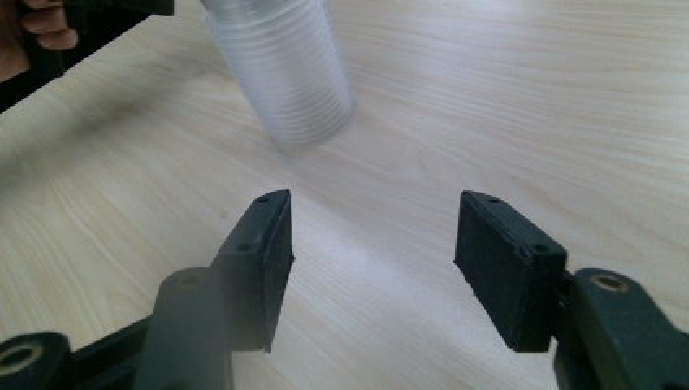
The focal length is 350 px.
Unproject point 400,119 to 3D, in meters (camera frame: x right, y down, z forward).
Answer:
(0.039, -0.052, 0.244)

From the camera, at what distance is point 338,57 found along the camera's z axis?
23.0 cm

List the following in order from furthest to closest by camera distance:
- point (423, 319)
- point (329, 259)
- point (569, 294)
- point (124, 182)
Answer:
point (124, 182)
point (329, 259)
point (423, 319)
point (569, 294)

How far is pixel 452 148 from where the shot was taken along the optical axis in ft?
0.71

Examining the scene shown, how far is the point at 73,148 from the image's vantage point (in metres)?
0.34

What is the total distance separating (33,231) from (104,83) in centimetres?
20.9

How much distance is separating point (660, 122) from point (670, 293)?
101 mm

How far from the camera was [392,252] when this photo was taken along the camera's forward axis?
0.609 feet

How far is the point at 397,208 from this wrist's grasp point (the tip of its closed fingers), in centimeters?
9.1

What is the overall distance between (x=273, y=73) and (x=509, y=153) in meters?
0.14

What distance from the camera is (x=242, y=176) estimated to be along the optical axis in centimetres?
25.0

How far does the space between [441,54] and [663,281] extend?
0.20 m

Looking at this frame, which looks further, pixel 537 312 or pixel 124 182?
pixel 124 182

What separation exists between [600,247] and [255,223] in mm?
159

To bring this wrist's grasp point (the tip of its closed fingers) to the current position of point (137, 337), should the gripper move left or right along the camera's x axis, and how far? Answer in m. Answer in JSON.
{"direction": "left", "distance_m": 0.045}

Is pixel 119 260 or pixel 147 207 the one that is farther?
pixel 147 207

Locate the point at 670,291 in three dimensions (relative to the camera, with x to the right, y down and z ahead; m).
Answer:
(0.133, 0.040, 0.143)

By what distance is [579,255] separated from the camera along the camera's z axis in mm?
160

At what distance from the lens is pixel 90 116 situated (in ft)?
1.20

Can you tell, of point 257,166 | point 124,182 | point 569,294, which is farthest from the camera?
point 124,182

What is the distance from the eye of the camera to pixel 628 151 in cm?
18.5

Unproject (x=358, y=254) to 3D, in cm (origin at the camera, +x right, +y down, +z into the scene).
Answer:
(0.8, 3.2, 19.0)

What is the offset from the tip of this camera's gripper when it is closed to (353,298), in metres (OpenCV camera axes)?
(-0.004, 0.045, 0.064)

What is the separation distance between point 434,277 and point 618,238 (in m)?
0.09

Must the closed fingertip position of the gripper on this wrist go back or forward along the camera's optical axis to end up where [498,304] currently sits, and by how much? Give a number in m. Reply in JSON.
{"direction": "back", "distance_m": 0.032}

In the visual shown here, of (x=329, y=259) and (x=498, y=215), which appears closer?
(x=498, y=215)

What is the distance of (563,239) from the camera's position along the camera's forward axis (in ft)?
0.55
